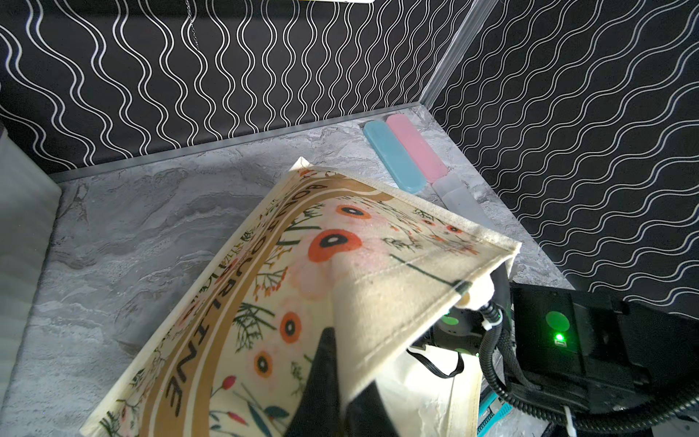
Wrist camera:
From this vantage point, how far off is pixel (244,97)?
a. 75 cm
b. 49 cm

b.

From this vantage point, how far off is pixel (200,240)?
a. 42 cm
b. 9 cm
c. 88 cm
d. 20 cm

a.

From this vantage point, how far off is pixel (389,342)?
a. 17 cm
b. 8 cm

b.

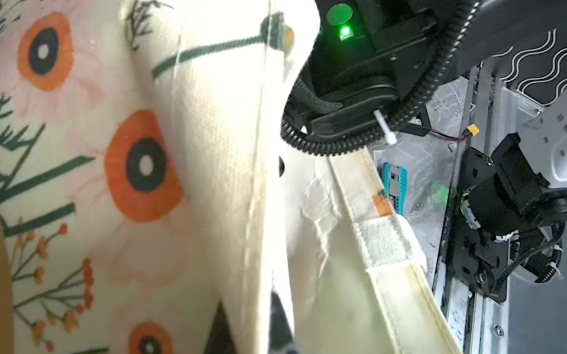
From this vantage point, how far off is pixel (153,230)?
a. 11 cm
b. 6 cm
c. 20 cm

a.

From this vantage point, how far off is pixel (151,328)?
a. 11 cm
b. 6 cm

a.

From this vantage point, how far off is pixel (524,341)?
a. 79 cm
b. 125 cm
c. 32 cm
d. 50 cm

d.

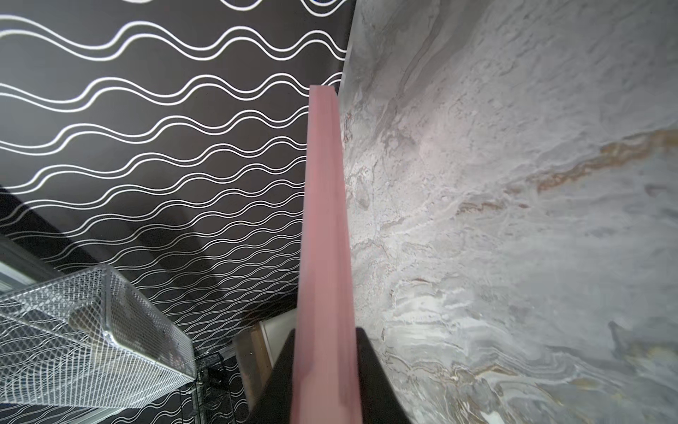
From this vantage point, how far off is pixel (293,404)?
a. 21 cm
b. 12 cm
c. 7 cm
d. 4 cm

c.

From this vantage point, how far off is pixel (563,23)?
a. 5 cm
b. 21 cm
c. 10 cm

c.

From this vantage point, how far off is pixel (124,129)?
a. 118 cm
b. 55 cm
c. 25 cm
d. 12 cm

c.

